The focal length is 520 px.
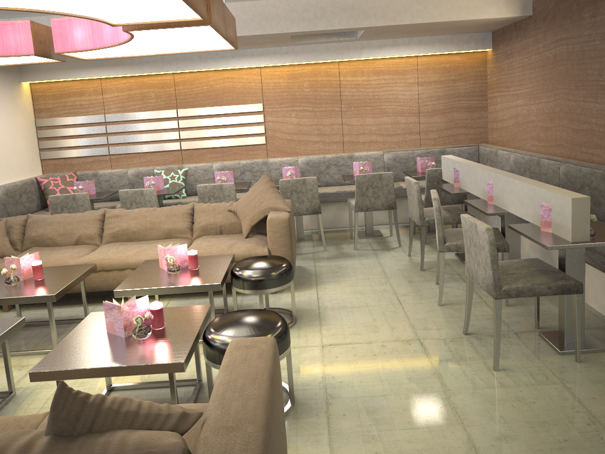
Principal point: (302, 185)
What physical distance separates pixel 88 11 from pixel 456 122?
5137mm

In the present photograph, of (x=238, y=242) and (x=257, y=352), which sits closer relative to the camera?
(x=257, y=352)

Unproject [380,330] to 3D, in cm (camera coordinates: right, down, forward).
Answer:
(49, 92, 332)

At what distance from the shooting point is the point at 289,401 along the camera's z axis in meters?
2.54

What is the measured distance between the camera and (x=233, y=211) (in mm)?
4452

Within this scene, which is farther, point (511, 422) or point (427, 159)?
point (427, 159)

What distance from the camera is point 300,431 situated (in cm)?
234

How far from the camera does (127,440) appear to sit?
1.27 m

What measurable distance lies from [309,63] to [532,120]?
8.67 feet

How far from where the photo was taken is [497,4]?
5.09 m

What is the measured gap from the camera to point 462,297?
3775 mm

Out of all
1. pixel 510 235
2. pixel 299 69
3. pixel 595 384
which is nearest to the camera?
pixel 595 384

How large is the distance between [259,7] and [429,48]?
2.24 metres

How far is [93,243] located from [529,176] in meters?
4.06

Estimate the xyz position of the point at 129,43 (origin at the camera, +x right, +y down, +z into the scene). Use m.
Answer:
(-1.09, -0.89, 3.27)

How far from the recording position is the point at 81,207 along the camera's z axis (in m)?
5.19

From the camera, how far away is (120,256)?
4066 millimetres

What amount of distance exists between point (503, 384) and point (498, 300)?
16.2 inches

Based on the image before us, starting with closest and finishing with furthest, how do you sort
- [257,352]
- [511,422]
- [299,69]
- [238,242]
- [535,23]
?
[257,352], [511,422], [238,242], [535,23], [299,69]

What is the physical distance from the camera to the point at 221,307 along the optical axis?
3.92 metres

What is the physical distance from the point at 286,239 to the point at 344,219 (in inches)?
90.7

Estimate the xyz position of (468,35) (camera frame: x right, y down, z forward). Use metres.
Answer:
(1.97, -1.79, 6.20)

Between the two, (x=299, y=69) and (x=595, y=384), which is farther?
(x=299, y=69)
